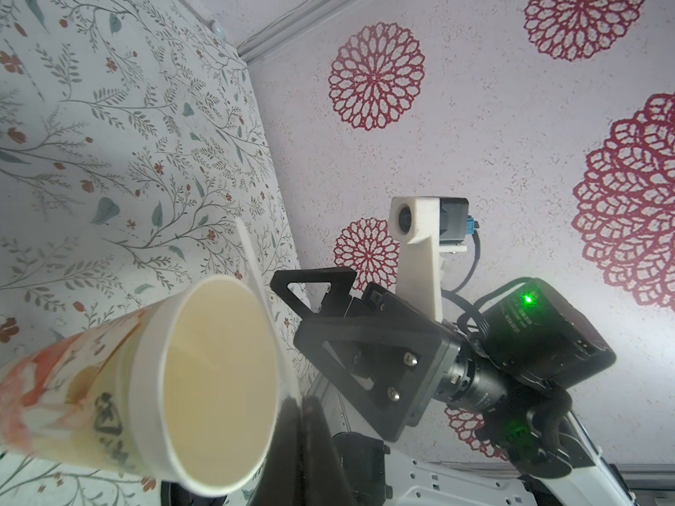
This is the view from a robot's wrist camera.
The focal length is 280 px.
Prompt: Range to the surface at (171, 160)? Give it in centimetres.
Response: About 34.3 cm

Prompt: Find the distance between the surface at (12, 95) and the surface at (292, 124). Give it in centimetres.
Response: About 56.1 cm

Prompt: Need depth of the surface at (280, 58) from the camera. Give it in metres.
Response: About 0.689 m

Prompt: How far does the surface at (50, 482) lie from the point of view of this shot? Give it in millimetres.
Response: About 173 mm

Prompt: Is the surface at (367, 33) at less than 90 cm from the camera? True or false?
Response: True

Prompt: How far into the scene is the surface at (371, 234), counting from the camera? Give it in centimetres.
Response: About 69.4 cm

